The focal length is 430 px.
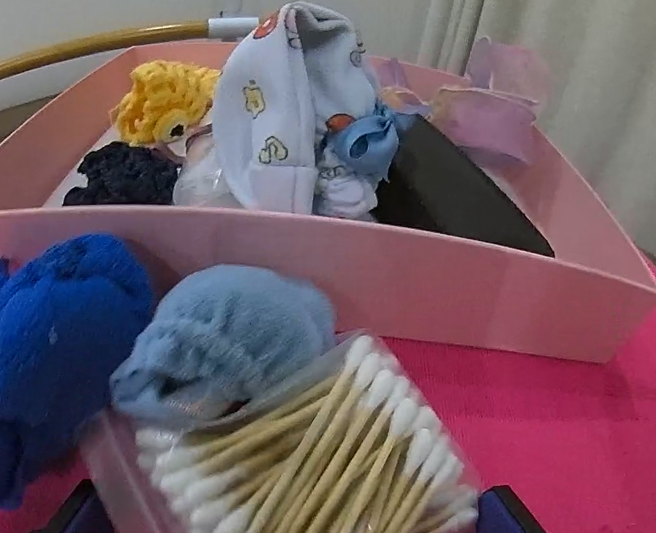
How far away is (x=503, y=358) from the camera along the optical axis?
0.162 m

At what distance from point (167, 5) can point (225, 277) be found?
4.656ft

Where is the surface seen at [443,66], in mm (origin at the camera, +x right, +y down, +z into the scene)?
(389, -688, 1325)

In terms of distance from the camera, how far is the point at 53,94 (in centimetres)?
115.3

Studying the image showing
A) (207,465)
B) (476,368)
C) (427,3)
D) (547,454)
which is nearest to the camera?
(207,465)

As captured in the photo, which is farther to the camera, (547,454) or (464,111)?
(464,111)

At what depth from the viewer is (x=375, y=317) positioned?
0.511 feet

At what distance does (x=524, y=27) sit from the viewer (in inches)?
40.55

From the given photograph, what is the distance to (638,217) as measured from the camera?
2.660ft

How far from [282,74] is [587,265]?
0.161m

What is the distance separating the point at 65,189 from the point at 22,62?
0.982 m

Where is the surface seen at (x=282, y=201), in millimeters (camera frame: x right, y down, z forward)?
(-17, -25, 168)

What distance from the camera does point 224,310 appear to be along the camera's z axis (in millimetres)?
105

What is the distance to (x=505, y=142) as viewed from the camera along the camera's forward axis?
228mm

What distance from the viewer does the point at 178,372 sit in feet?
0.318

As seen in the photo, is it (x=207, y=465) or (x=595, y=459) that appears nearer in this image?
(x=207, y=465)

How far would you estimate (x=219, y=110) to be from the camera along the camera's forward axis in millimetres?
173

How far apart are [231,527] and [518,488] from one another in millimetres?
95

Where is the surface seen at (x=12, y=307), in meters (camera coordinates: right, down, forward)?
(-0.079, 0.006, 0.089)

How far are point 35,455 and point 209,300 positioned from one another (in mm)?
65

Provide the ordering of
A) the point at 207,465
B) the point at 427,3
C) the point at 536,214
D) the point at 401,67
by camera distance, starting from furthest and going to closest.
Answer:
1. the point at 427,3
2. the point at 401,67
3. the point at 536,214
4. the point at 207,465

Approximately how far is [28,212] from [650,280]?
0.772 ft
